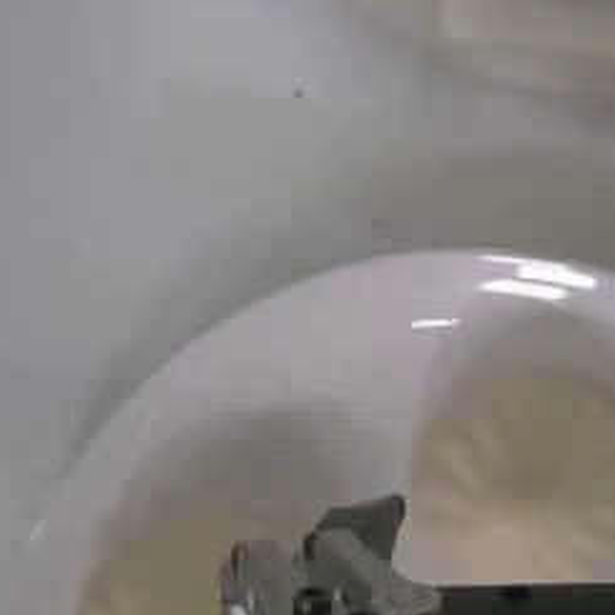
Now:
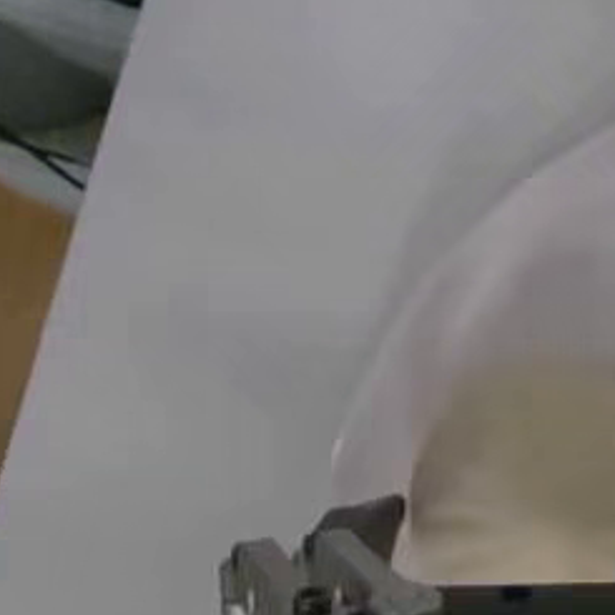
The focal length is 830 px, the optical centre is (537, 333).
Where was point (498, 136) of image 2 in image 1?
[165, 312]
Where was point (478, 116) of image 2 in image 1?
[147, 295]
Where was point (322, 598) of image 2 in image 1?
on the gripper
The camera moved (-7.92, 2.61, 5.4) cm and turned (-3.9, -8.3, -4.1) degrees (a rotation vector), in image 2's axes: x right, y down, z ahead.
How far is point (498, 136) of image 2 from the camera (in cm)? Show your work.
Match in image 1: (165, 312)
Lens distortion: small
Without the rotation = (165, 312) rotated by (3.9, 8.3, 4.1) degrees = (304, 237)
Parallax in x = 304 - 498 = -194 px
Pixels from centre = 304 - 537 = -233 px
Depth = (focal length * move right - pixels from centre * move ahead) / parallax = (830 * (-7.92) - (-233) * 5.4) / (-194) = (-6573.6 - (-1258.2)) / (-194) = -5315.4 / (-194) = 27.4 cm
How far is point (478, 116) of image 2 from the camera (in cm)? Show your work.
Match in image 1: (147, 295)
Lens distortion: small
Without the rotation = (147, 295) rotated by (3.9, 8.3, 4.1) degrees = (289, 219)
Parallax in x = 289 - 478 = -189 px
Pixels from centre = 289 - 537 = -248 px
Depth = (focal length * move right - pixels from centre * move ahead) / parallax = (830 * (-7.92) - (-248) * 5.4) / (-189) = (-6573.6 - (-1339.2)) / (-189) = -5234.4 / (-189) = 27.7 cm
